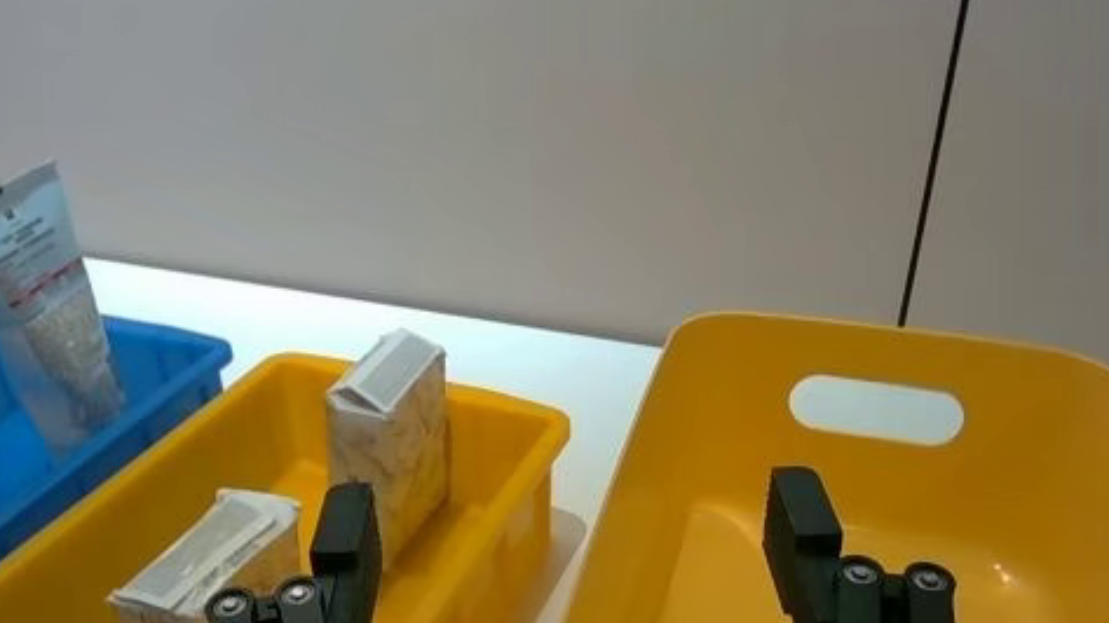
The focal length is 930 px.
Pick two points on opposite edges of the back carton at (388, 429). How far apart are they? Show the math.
Physical size ≈ 10.7 cm
Endpoints: (384, 336), (394, 556)
Size in pixels = √((394 - 384)² + (556 - 336)²) = 220 px
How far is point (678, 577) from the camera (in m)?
0.457
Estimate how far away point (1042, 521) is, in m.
0.436
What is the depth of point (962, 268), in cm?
57.1
